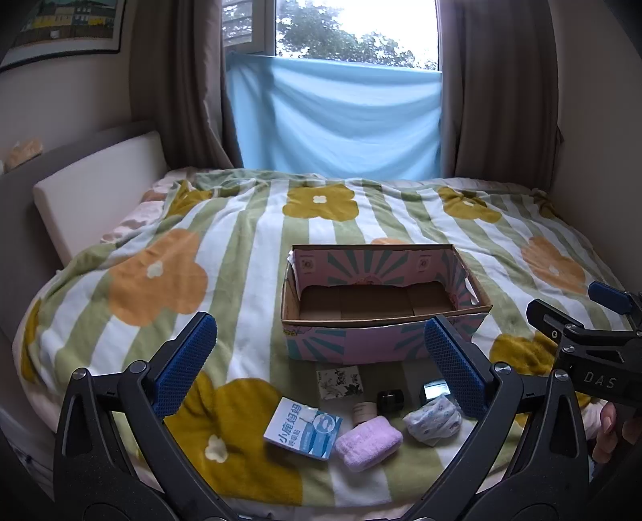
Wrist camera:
the spot at (330, 396) depth value: 29.9cm.
the spot at (237, 46) vs the spot at (247, 356) farther: The spot at (237, 46).
the spot at (432, 211) z distance from camera: 79.3cm.
the spot at (432, 211) distance from the spot at (237, 46): 119.4cm.
depth to the spot at (470, 167): 103.1cm.
